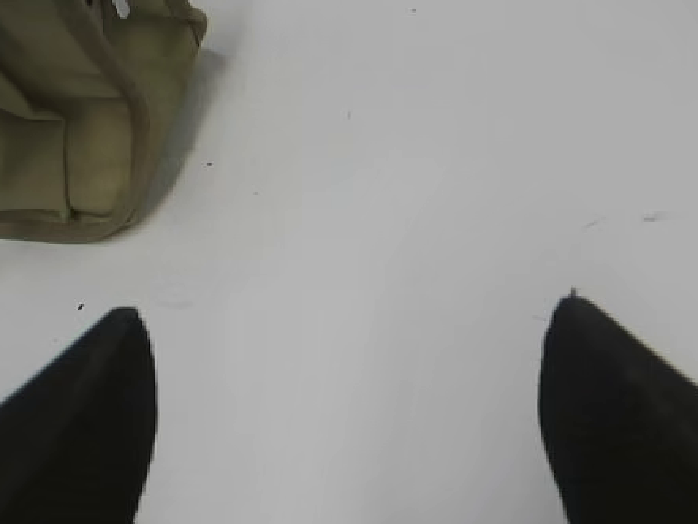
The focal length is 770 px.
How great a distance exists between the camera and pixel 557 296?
0.355 meters

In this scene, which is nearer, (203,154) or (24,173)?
(24,173)

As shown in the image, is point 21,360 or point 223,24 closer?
point 21,360

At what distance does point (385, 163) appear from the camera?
1.328ft

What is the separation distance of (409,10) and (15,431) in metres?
0.427

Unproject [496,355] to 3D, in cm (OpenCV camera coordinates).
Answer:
(6.4, 4.0, 34.2)

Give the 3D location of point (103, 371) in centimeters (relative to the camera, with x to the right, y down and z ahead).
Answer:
(-3.1, 1.4, 10.0)

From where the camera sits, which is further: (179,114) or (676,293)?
(179,114)

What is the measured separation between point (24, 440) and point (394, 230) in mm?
305

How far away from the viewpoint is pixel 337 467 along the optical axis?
32.2 centimetres

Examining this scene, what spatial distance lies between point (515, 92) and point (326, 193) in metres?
0.122

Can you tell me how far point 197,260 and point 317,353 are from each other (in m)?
0.080

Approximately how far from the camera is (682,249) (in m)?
0.362

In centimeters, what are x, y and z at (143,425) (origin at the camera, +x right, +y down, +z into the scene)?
(-3.0, 2.4, 11.7)

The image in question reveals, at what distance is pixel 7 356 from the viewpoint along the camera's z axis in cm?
36.3

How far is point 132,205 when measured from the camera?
1.208ft

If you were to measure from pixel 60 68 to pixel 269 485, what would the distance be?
7.27 inches

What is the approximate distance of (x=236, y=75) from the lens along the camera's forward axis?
0.450 m

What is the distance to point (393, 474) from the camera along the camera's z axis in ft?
1.045

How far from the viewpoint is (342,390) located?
13.36 inches

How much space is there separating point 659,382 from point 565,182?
0.309 m
